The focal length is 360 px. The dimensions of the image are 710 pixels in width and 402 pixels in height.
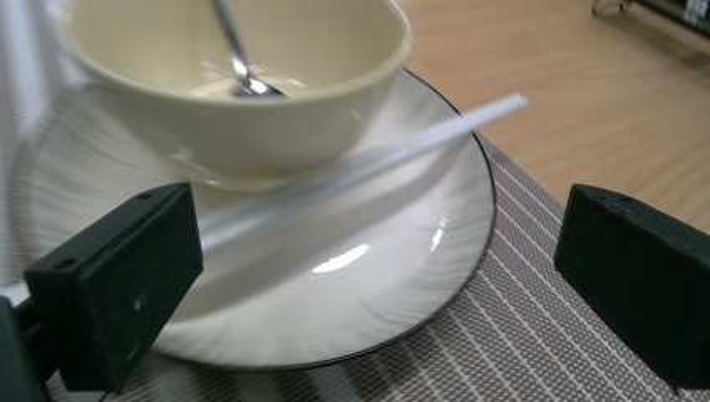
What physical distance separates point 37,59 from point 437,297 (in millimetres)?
255

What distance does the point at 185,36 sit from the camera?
0.566 ft

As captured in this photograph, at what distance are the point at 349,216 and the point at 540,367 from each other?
0.321ft

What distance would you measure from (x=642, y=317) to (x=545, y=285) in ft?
0.340

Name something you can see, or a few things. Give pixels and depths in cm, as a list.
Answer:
- thin white stick (394, 151): 19.4 cm
- cream ceramic bowl (250, 131): 10.5 cm
- metal spoon (238, 59): 16.5 cm

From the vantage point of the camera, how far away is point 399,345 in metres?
0.138

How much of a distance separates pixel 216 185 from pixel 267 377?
0.071 meters

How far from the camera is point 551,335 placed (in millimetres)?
150

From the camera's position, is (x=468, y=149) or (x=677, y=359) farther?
(x=468, y=149)

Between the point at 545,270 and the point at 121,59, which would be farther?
the point at 545,270

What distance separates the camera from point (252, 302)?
0.132 m

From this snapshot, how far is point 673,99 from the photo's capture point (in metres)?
0.310

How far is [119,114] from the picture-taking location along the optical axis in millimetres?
113

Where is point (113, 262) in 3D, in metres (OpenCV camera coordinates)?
(-0.039, 0.010, 0.059)

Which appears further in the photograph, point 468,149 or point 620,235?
point 468,149

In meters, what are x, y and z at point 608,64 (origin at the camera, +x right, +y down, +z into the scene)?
(0.235, -0.127, 0.334)

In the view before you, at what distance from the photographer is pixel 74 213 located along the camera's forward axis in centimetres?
13.0

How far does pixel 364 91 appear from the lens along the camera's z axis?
0.112 m
